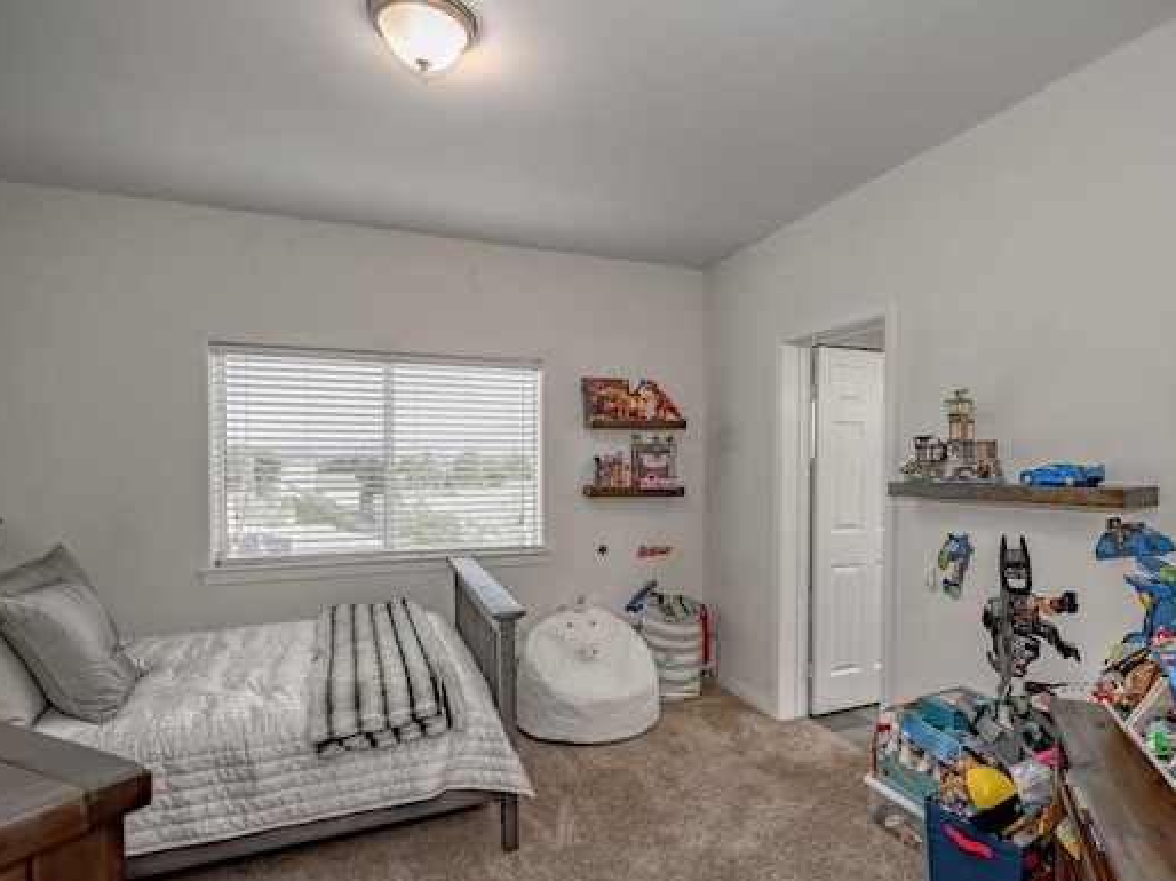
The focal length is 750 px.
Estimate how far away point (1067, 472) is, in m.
2.160
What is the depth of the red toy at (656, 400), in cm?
439.5
